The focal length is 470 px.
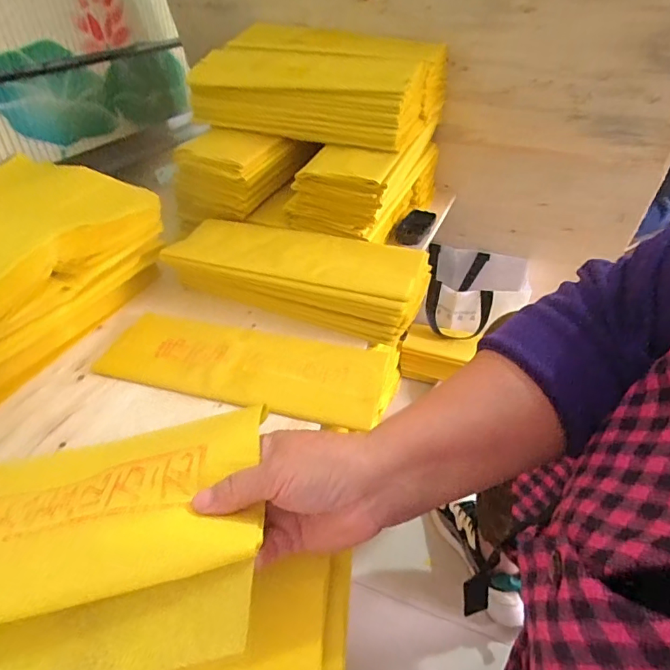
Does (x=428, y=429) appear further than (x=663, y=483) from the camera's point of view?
Yes

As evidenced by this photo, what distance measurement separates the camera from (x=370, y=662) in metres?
0.69

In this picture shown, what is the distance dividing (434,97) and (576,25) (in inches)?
9.02

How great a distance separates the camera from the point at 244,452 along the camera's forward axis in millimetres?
304

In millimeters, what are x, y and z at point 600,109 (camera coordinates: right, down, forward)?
(459, -390, 810)

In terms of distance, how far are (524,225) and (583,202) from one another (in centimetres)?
13.4

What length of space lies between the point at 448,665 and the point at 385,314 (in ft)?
1.73

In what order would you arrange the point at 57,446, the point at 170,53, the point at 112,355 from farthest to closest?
the point at 170,53, the point at 112,355, the point at 57,446

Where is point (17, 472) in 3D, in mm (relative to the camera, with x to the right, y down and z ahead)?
(-234, 102, 349)

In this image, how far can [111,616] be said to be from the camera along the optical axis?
25.3cm

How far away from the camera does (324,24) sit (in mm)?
915

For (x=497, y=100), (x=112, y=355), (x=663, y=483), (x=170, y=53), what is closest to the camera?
(x=663, y=483)

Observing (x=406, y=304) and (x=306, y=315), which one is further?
(x=306, y=315)

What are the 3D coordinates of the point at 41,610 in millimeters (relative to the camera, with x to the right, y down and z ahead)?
(-159, 149, 256)

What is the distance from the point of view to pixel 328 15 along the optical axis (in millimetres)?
891

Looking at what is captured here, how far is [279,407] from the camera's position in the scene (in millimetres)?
543

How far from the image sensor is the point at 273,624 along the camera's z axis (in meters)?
0.28

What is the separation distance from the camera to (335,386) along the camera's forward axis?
22.13 inches

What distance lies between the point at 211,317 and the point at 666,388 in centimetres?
59.3

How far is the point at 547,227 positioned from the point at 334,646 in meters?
0.98

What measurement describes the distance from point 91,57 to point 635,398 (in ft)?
3.50

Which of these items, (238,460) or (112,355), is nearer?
(238,460)

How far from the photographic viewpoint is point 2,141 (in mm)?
798
